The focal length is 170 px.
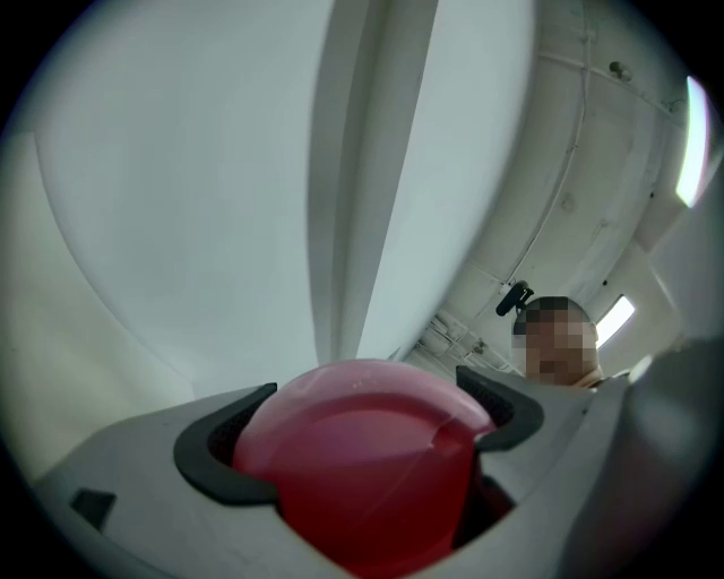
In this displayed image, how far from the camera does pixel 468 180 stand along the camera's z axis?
2.030 feet

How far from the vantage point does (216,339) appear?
42.0cm

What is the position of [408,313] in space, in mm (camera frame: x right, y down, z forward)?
(296, 179, 1164)

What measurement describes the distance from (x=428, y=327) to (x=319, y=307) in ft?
7.296

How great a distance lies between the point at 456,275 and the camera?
5.467 feet

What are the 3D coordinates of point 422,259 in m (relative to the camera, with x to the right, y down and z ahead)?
(0.253, -0.130, 0.744)

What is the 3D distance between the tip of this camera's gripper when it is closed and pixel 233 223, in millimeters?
416

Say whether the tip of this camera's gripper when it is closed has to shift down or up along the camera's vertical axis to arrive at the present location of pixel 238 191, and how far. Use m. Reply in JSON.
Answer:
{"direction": "up", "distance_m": 0.258}

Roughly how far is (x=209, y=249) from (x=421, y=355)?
3.053 metres

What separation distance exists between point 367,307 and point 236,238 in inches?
18.63

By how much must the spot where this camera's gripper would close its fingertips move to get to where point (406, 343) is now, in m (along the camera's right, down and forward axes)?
(0.466, 0.598, 1.822)

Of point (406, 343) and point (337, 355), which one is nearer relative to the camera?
point (337, 355)

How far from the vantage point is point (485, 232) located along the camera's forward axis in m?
1.511

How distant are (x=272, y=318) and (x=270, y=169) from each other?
1.519ft

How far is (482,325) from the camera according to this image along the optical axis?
6.596ft

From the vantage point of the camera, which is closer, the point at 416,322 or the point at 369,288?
the point at 369,288

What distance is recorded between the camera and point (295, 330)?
0.684m

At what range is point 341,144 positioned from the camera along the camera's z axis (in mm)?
366

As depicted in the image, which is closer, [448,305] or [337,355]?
[337,355]

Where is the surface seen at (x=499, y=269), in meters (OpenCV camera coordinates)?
(1.396, -0.196, 1.524)

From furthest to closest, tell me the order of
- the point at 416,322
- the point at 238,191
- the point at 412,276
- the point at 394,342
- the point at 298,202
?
the point at 416,322
the point at 394,342
the point at 412,276
the point at 298,202
the point at 238,191

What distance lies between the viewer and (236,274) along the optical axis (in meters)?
0.380

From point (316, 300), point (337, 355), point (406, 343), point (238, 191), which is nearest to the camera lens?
point (238, 191)

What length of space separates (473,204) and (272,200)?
1.016 m

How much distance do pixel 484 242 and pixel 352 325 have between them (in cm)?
166.1

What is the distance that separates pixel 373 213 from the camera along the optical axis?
0.457 meters

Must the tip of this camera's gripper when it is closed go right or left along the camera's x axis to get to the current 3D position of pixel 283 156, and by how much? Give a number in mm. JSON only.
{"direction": "left", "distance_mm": 193}
